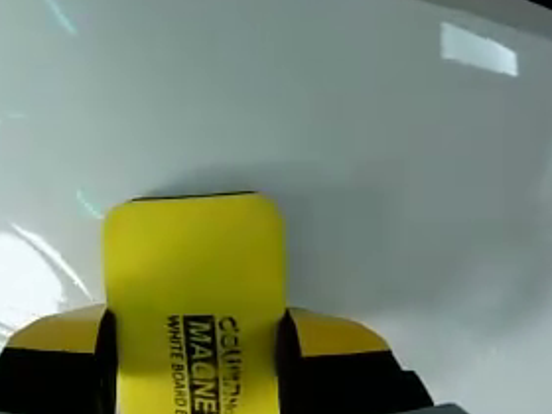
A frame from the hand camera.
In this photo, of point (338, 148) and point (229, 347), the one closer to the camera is point (229, 347).
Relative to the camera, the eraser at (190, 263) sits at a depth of 105 millimetres.
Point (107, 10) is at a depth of 126 millimetres.
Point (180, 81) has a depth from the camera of 131 millimetres.
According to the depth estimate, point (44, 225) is 127 millimetres from the camera.
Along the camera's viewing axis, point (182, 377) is 101 millimetres out.
